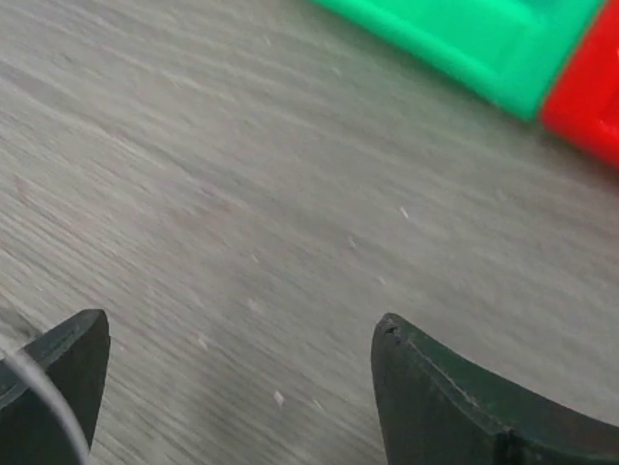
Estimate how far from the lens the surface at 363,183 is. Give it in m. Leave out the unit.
0.23
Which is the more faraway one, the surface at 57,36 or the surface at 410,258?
surface at 57,36
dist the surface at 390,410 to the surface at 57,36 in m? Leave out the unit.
0.24
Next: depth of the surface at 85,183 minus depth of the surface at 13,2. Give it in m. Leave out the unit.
-0.04
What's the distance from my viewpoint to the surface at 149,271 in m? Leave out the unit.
0.23
